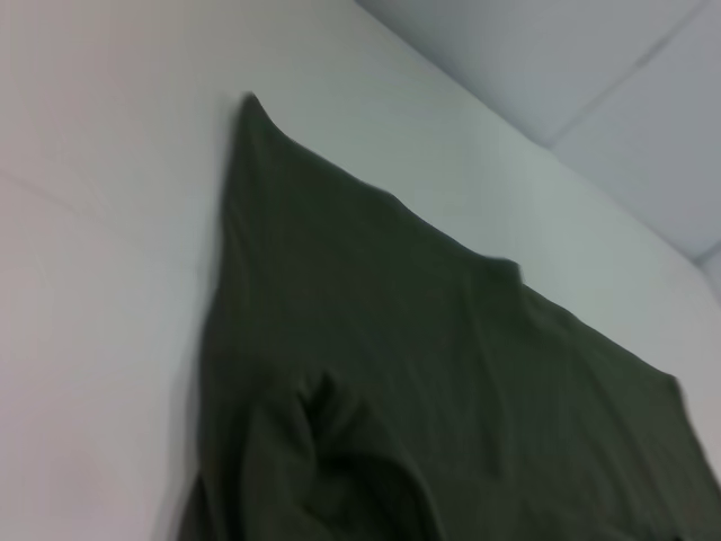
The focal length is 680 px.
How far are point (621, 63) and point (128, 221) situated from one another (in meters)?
0.721

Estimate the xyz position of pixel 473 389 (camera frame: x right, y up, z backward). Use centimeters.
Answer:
(7.4, -7.0, -41.8)

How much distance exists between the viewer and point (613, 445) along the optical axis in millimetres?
493

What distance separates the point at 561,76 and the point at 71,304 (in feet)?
2.419

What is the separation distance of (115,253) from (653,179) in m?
0.856

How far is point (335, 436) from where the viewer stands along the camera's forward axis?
0.314 meters

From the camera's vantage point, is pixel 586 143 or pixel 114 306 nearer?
pixel 114 306

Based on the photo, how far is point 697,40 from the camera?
83.0cm

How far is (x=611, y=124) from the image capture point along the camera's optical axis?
90.5 centimetres

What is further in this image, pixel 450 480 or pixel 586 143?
pixel 586 143

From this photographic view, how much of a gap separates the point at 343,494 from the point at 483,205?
39.5cm

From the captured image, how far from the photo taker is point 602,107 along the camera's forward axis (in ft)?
2.914

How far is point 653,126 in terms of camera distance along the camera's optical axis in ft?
2.983

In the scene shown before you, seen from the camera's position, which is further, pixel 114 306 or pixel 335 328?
pixel 335 328

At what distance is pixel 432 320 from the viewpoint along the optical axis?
0.439 meters

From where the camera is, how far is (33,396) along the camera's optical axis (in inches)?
9.30

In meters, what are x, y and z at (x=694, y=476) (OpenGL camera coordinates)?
(0.274, -0.162, -0.555)

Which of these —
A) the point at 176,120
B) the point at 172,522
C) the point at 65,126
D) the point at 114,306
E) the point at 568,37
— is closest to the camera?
the point at 172,522

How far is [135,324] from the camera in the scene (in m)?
0.285

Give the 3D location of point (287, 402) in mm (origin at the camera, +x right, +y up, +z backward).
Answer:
(-29, -57, -308)

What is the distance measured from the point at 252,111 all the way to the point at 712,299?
0.820m

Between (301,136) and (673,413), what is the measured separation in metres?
0.406

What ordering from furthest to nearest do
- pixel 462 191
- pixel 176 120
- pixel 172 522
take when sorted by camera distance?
pixel 462 191 → pixel 176 120 → pixel 172 522
